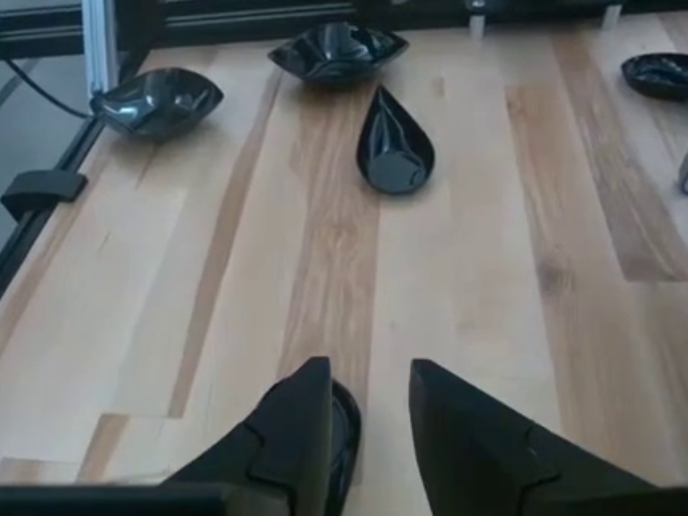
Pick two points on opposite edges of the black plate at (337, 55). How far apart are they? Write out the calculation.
Physical size ~ 10.5 cm
Opposite edges: (268, 54), (398, 54)
Apparent size = 398 - 268 = 130 px
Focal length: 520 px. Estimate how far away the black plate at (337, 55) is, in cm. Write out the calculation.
Depth = focal length * physical size / apparent size = 520 * 10.5 / 130 = 42.0 cm
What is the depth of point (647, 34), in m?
0.414
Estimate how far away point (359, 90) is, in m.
0.417
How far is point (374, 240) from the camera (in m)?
0.314
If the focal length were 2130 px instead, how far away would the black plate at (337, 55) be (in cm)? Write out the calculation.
Depth = focal length * physical size / apparent size = 2130 * 10.5 / 130 = 172.0 cm
